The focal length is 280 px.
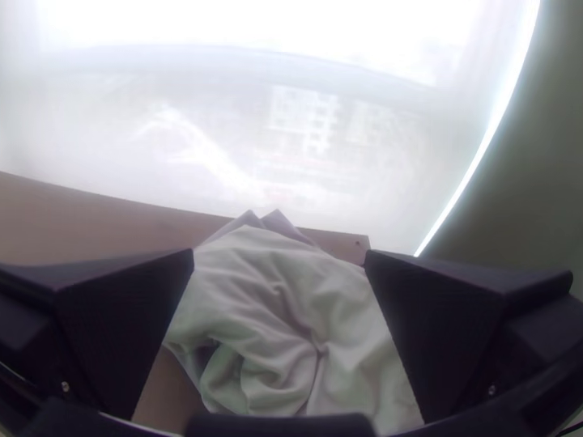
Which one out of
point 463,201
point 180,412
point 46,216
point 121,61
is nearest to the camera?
point 180,412

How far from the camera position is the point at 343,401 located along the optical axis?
0.158 m

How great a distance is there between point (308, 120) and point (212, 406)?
0.489 metres

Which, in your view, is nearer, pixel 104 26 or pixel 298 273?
pixel 298 273

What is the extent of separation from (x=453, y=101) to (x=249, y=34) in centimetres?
41.4

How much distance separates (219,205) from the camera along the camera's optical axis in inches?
26.77

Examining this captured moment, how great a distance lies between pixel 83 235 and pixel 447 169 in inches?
28.56

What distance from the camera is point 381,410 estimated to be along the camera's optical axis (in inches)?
5.95

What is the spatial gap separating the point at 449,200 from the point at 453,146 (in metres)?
0.161

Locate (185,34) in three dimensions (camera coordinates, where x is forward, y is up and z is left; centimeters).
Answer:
(40.3, 33.6, 19.7)

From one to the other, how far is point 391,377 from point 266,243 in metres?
0.165

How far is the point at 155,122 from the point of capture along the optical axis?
0.532 metres

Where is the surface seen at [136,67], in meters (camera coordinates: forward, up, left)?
(0.445, 0.303, 0.321)

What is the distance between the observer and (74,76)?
1.466ft

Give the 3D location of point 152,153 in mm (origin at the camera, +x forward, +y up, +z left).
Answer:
(586, 148, 328)

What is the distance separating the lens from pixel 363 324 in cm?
21.8

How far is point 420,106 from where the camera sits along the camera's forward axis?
47.2 cm

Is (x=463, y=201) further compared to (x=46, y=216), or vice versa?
(x=463, y=201)

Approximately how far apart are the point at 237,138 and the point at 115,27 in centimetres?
37.0

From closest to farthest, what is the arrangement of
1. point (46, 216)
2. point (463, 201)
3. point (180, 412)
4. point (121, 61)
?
point (180, 412), point (46, 216), point (121, 61), point (463, 201)

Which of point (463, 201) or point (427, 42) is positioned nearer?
point (427, 42)

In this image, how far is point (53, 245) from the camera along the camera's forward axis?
302 mm

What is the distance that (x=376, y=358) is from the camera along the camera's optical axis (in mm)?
190
